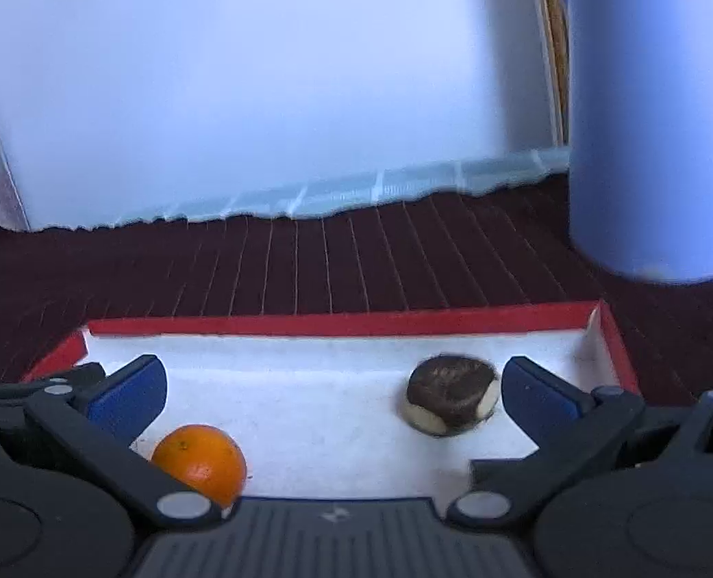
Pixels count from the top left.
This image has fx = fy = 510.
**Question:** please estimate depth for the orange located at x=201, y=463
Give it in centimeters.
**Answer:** That's 19.5 centimeters.

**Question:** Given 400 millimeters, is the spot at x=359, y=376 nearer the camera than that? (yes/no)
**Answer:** Yes

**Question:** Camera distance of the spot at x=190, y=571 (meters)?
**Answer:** It's about 0.047 meters away.

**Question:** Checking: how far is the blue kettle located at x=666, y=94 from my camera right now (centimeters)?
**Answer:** I'd estimate 24.3 centimeters.

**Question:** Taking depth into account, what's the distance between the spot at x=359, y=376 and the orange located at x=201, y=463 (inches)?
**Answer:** Around 4.0 inches.

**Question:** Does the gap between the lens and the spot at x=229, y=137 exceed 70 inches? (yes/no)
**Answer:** No

